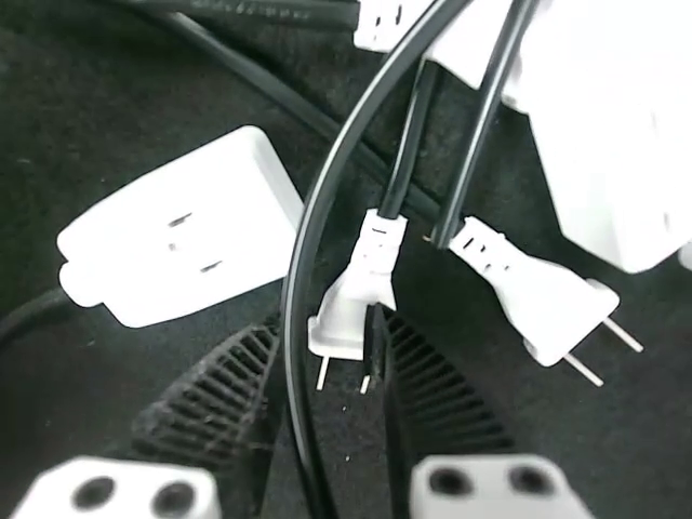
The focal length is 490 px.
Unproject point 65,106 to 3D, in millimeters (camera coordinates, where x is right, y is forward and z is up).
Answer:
(-59, 107, 32)

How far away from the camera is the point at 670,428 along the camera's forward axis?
0.147 meters

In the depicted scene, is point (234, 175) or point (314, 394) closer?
point (234, 175)

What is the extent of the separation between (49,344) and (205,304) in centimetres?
6.2

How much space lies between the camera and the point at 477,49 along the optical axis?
88 millimetres

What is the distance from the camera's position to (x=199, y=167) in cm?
9.6

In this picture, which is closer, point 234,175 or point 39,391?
point 234,175

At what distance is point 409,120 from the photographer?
0.344ft

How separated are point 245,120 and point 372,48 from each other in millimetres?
31

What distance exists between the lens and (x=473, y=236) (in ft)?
0.378

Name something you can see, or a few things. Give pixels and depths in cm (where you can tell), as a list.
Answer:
- white outlet socket (184, 237): 10.0 cm
- black lead (297, 325)
- white two-prong plug (353, 303): 12.4 cm

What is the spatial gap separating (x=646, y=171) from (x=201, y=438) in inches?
3.53

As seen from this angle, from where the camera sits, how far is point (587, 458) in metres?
0.155

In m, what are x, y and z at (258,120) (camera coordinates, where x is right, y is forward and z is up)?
(-0.018, 0.107, 0.029)

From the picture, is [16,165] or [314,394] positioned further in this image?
[314,394]

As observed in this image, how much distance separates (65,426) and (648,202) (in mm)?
169

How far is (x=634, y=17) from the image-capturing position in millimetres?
73

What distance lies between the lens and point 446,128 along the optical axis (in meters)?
0.106
